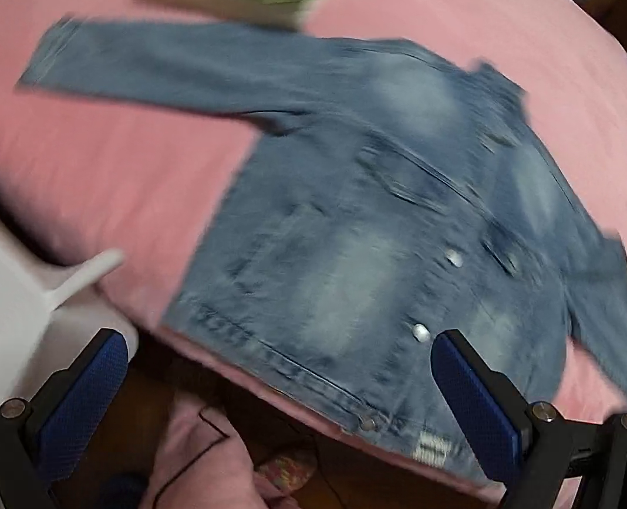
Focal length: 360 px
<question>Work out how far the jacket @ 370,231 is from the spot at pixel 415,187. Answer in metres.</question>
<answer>0.087 m</answer>
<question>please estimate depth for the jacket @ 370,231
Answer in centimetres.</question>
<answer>40.2 cm</answer>
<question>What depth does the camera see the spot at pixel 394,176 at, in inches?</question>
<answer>16.7 in</answer>
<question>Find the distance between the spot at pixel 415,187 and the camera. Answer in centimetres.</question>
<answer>42.8 cm</answer>
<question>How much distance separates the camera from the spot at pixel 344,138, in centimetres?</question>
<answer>41.7 cm</answer>
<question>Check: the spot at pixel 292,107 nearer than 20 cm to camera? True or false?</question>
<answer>false</answer>
